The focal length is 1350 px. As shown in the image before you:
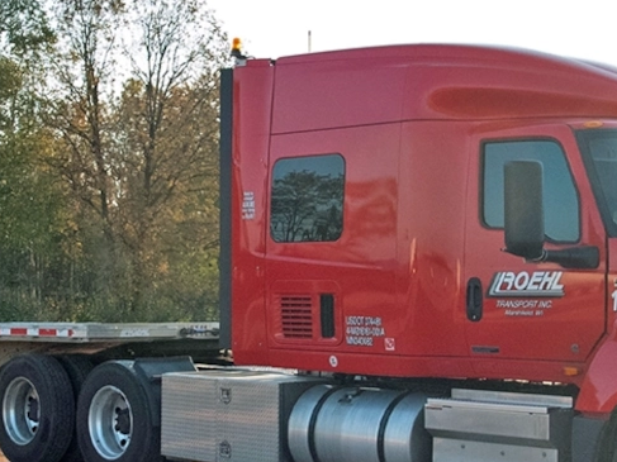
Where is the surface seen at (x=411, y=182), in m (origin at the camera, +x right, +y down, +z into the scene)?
(0.75, -0.35, 9.87)

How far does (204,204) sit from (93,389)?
24.7 meters

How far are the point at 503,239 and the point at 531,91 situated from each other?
1142 millimetres

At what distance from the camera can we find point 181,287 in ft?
120

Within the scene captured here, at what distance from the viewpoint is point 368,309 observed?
1014cm

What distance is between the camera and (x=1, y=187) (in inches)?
1555

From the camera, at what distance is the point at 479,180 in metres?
9.54

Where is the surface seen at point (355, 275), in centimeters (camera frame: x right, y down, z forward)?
(35, 34, 1022)

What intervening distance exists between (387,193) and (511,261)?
1219mm

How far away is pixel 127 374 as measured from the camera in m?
12.0

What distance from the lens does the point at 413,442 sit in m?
9.66

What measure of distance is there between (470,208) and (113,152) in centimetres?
2989

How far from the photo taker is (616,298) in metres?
8.67

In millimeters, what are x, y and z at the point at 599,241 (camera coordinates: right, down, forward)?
(1888, 67, 8771)

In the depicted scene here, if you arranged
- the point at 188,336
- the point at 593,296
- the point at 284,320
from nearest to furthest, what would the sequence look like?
the point at 593,296 < the point at 284,320 < the point at 188,336

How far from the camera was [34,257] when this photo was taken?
39.9 meters

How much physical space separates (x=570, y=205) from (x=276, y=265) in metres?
2.72

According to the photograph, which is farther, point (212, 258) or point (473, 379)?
point (212, 258)

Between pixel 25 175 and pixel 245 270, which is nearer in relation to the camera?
pixel 245 270

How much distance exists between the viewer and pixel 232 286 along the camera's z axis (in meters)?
11.1

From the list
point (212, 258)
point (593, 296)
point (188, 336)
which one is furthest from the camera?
point (212, 258)

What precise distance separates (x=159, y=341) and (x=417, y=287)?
12.4 feet

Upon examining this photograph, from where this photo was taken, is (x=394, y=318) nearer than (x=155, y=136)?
Yes
